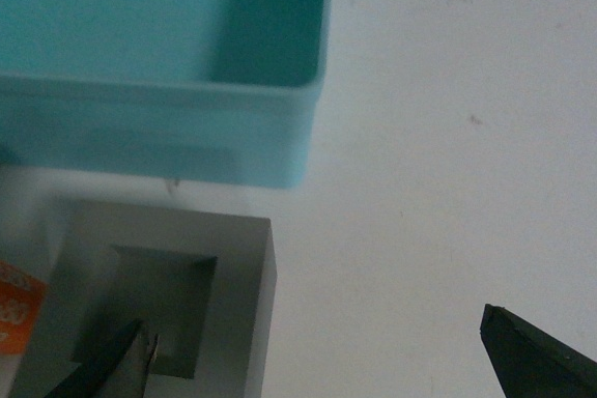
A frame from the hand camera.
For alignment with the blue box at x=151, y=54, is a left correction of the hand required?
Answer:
yes
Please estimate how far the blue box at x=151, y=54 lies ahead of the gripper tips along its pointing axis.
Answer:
289 mm
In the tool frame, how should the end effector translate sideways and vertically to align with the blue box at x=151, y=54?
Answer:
103 mm left and 26 mm up
